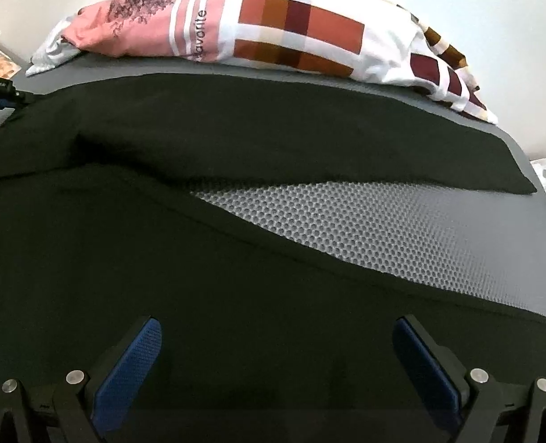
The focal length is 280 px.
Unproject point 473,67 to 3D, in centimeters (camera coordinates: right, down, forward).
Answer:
(43.6, -35.0, 41.1)

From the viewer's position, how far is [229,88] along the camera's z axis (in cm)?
27.4

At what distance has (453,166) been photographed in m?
0.278

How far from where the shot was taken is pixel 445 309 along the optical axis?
18.5 centimetres

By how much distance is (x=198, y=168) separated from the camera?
21.1 cm

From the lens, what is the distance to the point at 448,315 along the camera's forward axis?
0.183 meters

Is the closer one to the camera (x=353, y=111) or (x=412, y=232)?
(x=412, y=232)

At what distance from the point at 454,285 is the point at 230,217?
198mm

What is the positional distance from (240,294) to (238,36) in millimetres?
315

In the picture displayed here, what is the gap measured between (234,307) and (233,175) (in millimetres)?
107

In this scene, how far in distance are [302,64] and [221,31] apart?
0.392ft

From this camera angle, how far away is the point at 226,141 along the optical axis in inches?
9.04

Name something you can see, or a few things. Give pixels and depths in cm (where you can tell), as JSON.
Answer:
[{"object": "checked cloth", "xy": [315, 37], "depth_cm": 30.0}, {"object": "plain white wall", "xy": [502, 2]}]

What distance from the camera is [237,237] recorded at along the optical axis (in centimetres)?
18.4

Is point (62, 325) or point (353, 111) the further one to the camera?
point (353, 111)

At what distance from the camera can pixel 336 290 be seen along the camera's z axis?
0.178 meters

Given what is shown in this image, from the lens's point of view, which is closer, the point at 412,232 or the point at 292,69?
the point at 412,232

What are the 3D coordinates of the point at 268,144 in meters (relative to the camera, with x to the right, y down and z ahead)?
(-0.004, -0.069, 0.241)
